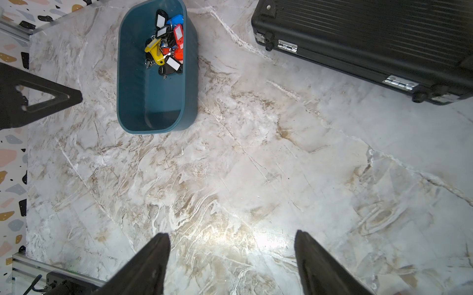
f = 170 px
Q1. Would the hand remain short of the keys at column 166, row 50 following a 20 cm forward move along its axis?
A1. yes

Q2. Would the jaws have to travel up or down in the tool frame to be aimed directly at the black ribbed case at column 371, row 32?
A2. Up.

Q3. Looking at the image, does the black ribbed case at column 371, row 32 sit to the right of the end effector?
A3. yes

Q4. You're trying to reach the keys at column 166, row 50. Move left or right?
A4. left

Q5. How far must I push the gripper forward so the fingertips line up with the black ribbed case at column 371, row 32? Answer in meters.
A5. Roughly 0.188 m.

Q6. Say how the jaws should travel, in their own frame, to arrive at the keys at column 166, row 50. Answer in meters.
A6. 0.151 m to the left; 0.101 m up; 0.356 m forward.

